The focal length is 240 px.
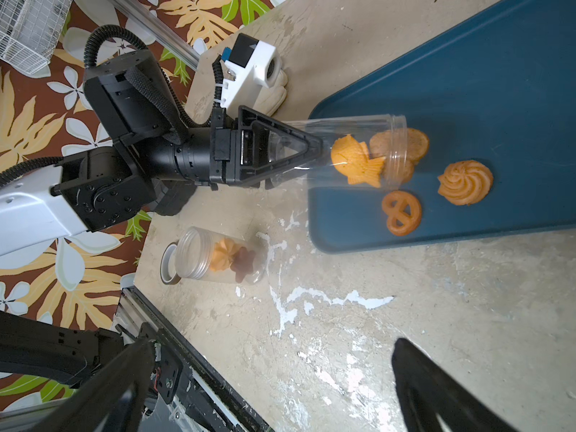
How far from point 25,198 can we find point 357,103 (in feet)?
1.281

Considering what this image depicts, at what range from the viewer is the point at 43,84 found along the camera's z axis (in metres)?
0.525

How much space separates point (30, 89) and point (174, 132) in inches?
22.95

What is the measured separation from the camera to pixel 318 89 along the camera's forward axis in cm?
40.5

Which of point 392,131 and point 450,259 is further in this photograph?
point 450,259

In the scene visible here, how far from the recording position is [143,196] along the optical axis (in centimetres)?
24.7

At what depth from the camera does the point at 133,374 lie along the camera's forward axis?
0.265 ft

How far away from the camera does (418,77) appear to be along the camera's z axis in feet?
0.997

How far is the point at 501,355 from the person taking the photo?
212mm

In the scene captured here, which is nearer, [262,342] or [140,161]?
[140,161]

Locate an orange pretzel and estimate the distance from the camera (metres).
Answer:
(401, 212), 0.274 metres

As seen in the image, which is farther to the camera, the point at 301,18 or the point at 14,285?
the point at 14,285

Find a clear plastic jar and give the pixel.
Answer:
[355,126]

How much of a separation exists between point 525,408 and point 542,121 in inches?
8.59

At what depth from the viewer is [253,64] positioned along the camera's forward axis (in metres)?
0.240

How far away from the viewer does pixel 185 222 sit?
0.570 metres

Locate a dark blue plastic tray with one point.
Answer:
(524, 93)

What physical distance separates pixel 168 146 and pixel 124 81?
0.066 metres

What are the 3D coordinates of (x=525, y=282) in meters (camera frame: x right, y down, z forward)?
(0.193, 0.050, 0.214)

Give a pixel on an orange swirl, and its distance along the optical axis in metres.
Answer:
(465, 182), 0.240 metres

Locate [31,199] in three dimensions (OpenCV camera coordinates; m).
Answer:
(-0.237, -0.014, 0.205)
